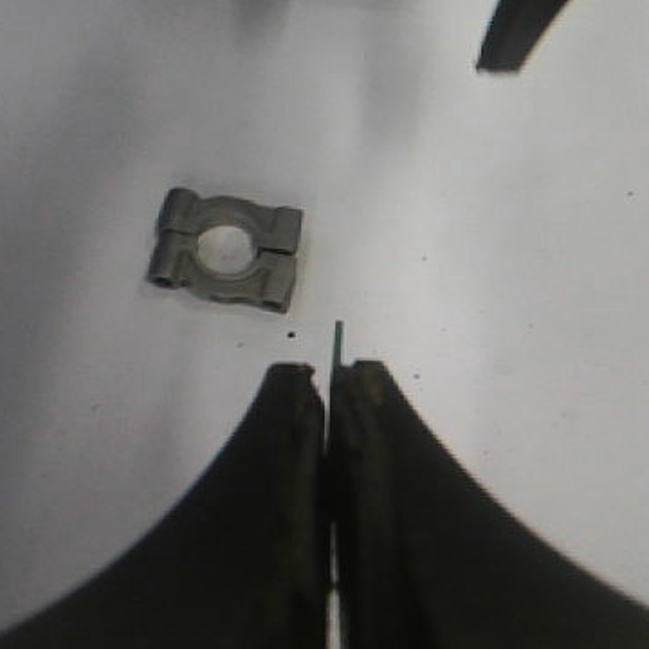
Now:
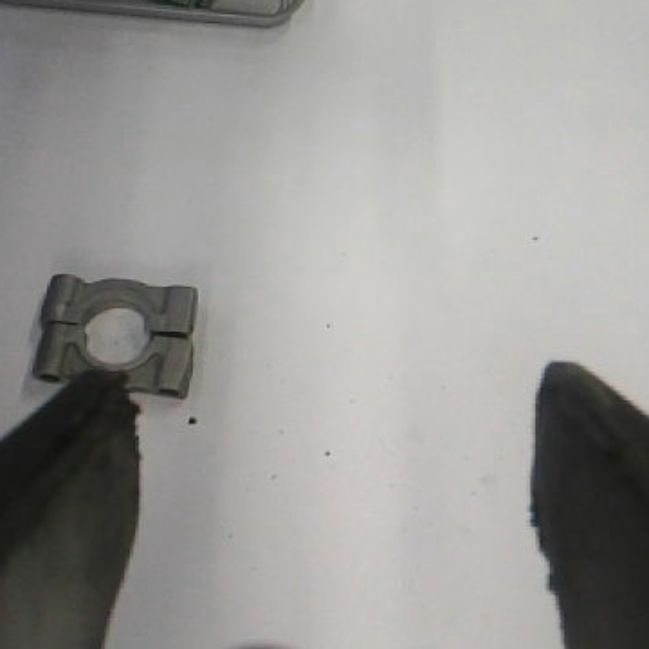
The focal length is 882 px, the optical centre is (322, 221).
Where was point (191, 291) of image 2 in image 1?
[298, 214]
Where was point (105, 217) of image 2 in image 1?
[219, 141]
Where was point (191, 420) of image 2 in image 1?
[291, 334]
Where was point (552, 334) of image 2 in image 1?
[641, 284]
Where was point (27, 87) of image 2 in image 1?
[153, 16]
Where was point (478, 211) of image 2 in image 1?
[577, 165]
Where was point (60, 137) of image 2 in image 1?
[181, 65]
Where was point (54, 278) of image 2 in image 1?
[172, 191]
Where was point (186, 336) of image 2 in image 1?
[291, 254]
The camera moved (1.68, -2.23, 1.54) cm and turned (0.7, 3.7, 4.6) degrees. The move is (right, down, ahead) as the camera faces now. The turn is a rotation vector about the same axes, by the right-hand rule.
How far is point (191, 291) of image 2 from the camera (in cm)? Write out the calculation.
In image 1: (298, 214)
Lens distortion: small
Corrected for the turn = (298, 214) rotated by (-0.7, -3.7, -4.6) degrees = (241, 229)
Shift in y = 229 − 291 = -62 px
Pixels from centre = 229 − 221 = 8 px
Depth = (focal length × move down − pixels from centre × move ahead) ÷ shift = (882 × (-2.23) − 8 × 1.54) ÷ (-62) = (-1966.86 − 12.32) ÷ (-62) = -1979.18 ÷ (-62) = 31.9 cm
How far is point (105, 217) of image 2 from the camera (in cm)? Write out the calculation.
In image 1: (219, 141)
Lens distortion: small
Corrected for the turn = (219, 141) rotated by (-0.7, -3.7, -4.6) degrees = (155, 162)
Shift in y = 162 − 217 = -55 px
Pixels from centre = 162 − 221 = -59 px
Depth = (focal length × move down − pixels from centre × move ahead) ÷ shift = (882 × (-2.23) − (-59) × 1.54) ÷ (-55) = (-1966.86 − (-90.86)) ÷ (-55) = -1876 ÷ (-55) = 34.1 cm
